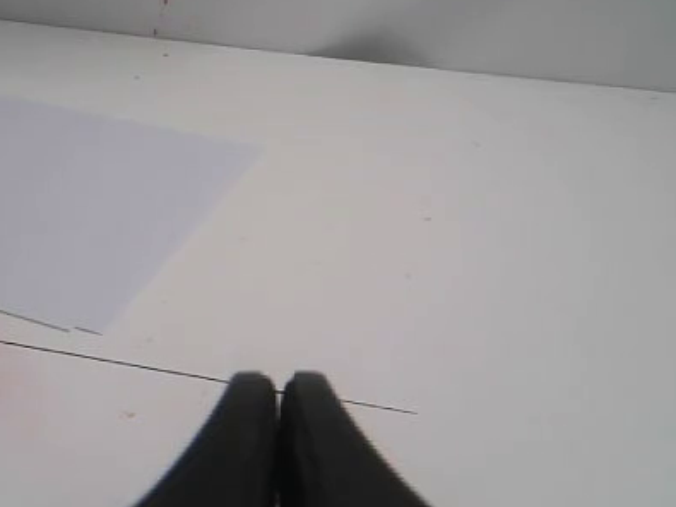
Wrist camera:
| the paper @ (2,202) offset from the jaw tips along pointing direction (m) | 0.380 |
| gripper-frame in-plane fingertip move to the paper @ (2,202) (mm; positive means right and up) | -153, -80 |
